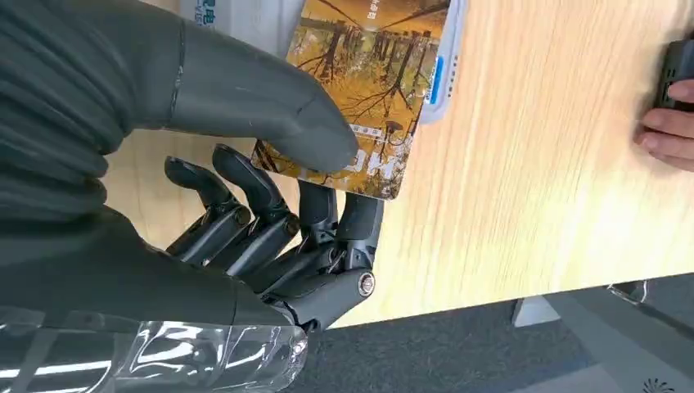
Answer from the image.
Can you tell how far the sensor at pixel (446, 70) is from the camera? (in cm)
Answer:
It's 18.1 centimetres away.
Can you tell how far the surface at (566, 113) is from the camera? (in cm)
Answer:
It's 24.2 centimetres away.
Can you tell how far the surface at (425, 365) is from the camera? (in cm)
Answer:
It's 139.6 centimetres away.
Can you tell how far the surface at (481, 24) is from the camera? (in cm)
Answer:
It's 20.1 centimetres away.
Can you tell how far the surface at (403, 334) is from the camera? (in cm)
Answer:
It's 129.8 centimetres away.
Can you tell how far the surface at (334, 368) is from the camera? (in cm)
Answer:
It's 121.6 centimetres away.
